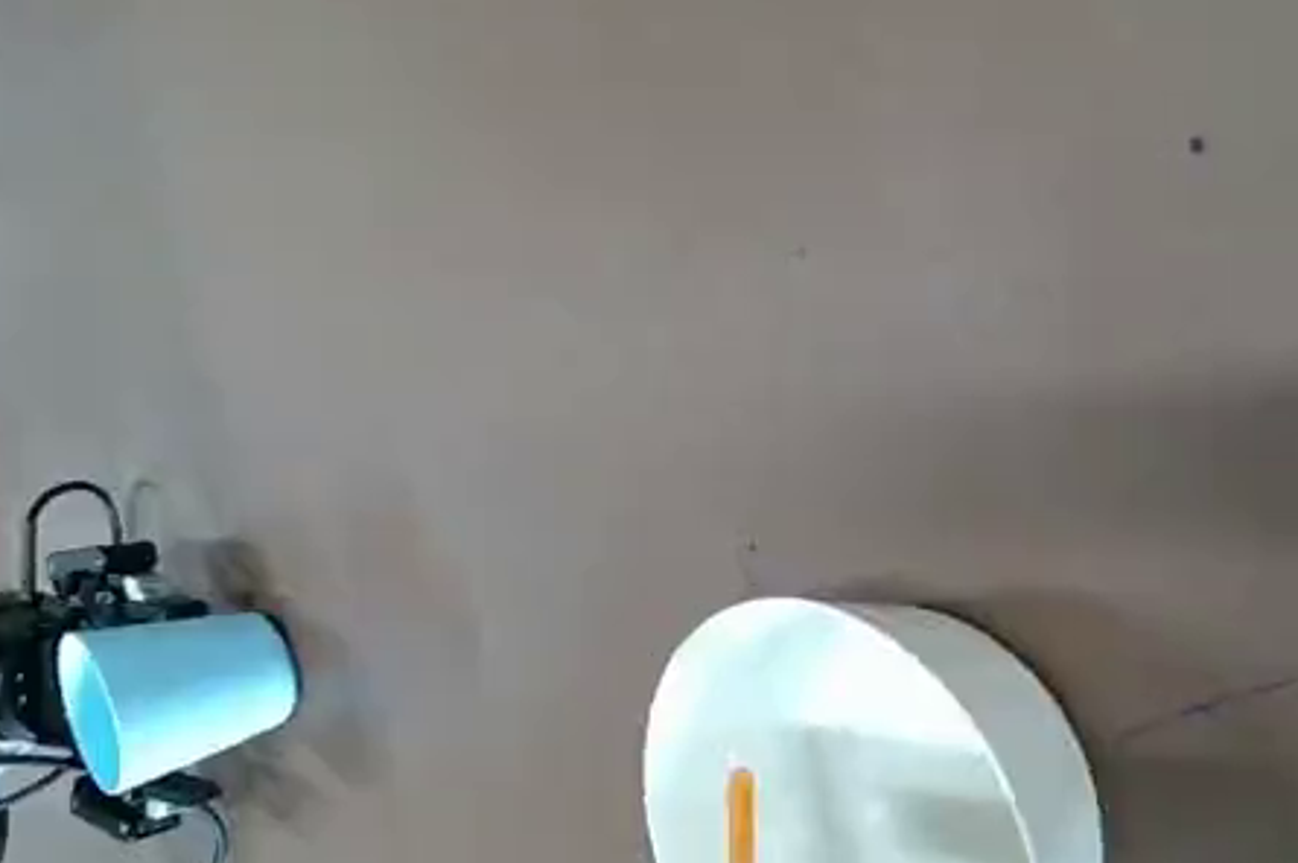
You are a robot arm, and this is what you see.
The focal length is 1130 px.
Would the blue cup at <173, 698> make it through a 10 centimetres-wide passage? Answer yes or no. Yes.
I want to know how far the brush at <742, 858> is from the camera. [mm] 198 millimetres.
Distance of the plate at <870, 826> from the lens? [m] 0.294 metres.
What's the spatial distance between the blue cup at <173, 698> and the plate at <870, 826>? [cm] 35.1 centimetres.
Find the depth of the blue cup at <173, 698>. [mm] 490 millimetres.
